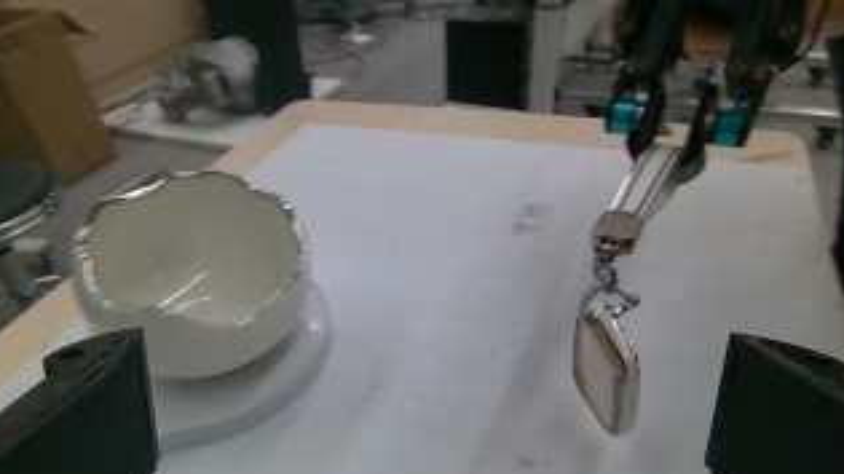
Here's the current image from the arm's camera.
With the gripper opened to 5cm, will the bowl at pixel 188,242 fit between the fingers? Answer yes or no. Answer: no
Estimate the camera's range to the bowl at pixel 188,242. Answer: Around 37.9cm.
